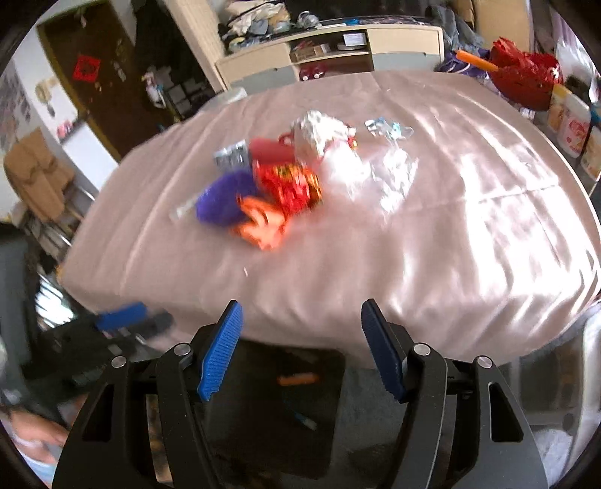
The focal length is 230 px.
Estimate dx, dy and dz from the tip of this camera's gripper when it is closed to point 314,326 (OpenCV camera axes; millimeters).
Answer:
(9, 20, 32)

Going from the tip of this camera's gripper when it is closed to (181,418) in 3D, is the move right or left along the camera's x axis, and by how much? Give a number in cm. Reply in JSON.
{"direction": "left", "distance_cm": 3.2}

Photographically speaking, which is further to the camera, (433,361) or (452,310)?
(452,310)

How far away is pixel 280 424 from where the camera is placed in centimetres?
39.1

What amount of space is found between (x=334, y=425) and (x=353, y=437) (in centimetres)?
5.5

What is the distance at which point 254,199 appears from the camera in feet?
0.63

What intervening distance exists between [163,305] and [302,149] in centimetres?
20.7

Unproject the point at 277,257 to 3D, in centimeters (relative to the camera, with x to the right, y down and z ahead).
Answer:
(-1.8, 0.8, 18.9)

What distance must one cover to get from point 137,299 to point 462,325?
326mm

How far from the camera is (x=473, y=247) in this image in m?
0.14

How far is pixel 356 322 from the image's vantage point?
15.2 cm

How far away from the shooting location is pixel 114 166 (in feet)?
4.36

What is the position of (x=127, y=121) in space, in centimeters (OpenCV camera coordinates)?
(-161.1, -117.7, 147.1)

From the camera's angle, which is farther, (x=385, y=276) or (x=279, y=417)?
(x=279, y=417)

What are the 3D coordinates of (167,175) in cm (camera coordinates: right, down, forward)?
(-23.5, -12.9, 35.0)

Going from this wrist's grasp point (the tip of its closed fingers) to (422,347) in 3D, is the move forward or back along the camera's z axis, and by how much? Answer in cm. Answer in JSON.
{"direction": "back", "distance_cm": 5.8}

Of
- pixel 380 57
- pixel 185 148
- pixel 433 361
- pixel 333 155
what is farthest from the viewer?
pixel 380 57

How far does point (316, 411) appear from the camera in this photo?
0.40 metres

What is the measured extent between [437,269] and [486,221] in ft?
0.23

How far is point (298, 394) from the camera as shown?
427 mm

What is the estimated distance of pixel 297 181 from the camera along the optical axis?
0.18 m

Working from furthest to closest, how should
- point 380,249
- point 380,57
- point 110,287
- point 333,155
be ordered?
point 380,57 → point 110,287 → point 333,155 → point 380,249

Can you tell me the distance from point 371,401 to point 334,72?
1.76 m

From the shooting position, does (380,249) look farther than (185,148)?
No

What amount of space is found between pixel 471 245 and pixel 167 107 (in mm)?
2444

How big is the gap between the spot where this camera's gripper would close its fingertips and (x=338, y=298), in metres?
0.04

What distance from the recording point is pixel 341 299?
0.16 metres
